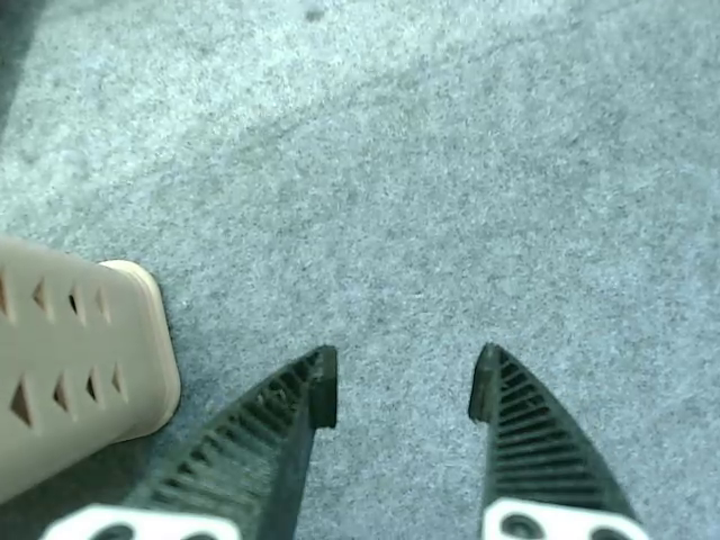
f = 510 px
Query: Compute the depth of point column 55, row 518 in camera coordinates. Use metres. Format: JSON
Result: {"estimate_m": 0.196}
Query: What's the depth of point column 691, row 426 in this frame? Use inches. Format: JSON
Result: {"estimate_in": 8.0}
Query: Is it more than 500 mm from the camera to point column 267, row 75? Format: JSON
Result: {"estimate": false}
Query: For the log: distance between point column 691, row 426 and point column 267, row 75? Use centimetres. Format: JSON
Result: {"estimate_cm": 23.1}
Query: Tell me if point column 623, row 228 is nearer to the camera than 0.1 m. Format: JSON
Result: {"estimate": false}
